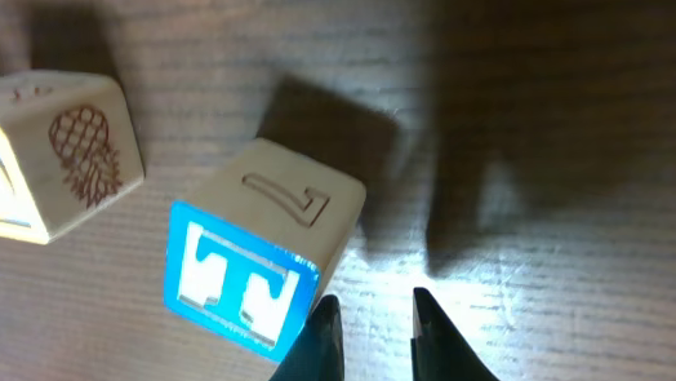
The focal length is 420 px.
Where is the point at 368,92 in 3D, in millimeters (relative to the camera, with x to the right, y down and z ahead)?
(6, -21, 87)

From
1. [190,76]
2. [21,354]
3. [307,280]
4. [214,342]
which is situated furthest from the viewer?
[21,354]

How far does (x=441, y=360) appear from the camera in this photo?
64mm

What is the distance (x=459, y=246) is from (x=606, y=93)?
0.145 feet

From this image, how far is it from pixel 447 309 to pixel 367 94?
58mm

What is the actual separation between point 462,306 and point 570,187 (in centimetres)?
4.1

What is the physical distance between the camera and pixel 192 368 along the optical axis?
6.25 inches

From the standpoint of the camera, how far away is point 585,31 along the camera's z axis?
0.225 feet

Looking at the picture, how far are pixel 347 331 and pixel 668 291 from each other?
0.080 metres

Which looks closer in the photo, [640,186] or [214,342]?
[640,186]

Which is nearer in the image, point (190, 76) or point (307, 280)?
point (307, 280)

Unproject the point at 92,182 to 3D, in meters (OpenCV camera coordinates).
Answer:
(-0.058, -0.002, 0.102)

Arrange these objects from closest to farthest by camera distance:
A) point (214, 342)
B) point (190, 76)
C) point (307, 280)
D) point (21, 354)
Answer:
1. point (307, 280)
2. point (190, 76)
3. point (214, 342)
4. point (21, 354)

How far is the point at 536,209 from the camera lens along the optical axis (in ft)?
0.284

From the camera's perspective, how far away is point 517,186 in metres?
0.086

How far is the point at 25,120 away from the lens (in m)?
0.085

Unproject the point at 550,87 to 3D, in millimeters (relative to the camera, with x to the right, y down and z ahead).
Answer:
(40, -19, 75)

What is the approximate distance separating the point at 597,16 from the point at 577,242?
1.81 inches

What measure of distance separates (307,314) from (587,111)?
0.065 metres

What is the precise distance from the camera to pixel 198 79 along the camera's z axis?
0.099m

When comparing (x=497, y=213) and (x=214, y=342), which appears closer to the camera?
(x=497, y=213)

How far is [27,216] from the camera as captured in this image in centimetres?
9.2

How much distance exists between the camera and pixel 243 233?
7.6cm
